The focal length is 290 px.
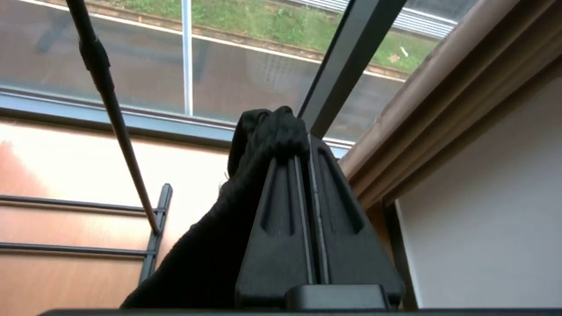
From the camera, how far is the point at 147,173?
1.283 m

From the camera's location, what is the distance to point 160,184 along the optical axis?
127.5 cm

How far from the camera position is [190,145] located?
1.427 meters

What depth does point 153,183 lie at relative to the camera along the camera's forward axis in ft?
4.169

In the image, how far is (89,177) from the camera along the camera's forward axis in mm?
1207

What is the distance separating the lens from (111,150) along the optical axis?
1293 mm

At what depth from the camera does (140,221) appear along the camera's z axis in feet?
3.878

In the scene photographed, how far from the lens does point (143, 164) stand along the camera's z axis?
129.7 cm

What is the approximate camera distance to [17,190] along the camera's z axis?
1.112 metres
